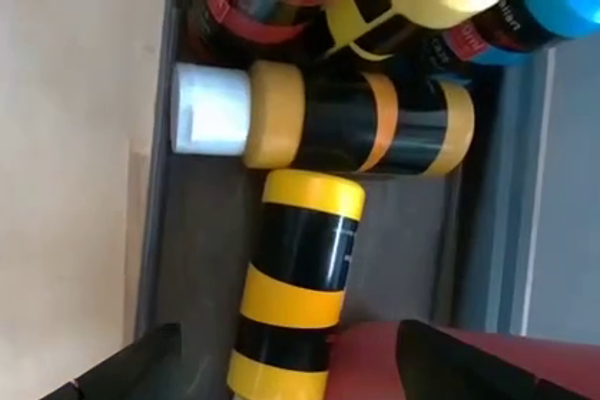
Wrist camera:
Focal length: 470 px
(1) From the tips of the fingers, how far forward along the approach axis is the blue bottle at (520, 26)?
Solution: 4.5cm
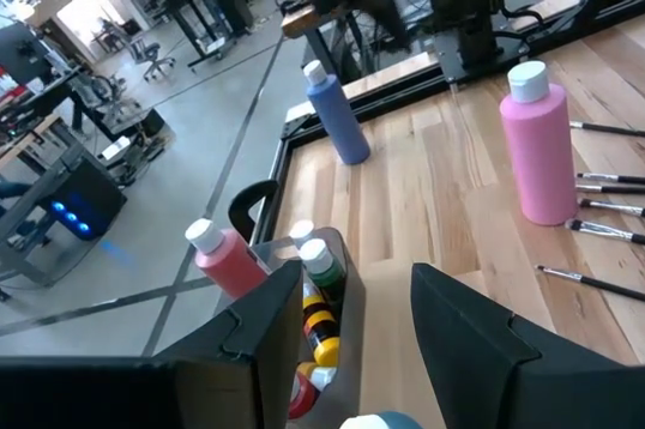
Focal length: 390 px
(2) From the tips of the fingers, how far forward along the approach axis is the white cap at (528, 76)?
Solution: 22.4cm
